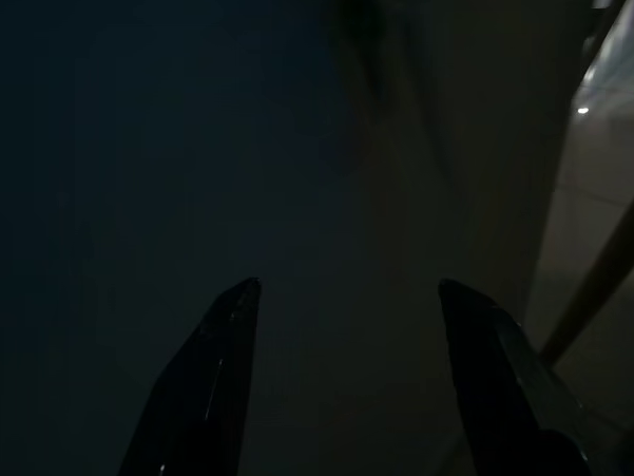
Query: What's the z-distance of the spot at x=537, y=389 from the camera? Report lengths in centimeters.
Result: 6.8 centimeters
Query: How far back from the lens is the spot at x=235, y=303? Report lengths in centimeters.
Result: 9.5 centimeters
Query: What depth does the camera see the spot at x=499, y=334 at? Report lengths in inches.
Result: 3.1 inches
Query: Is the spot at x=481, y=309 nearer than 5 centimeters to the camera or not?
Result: no
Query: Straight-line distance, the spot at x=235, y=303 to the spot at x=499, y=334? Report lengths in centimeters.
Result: 5.5 centimeters
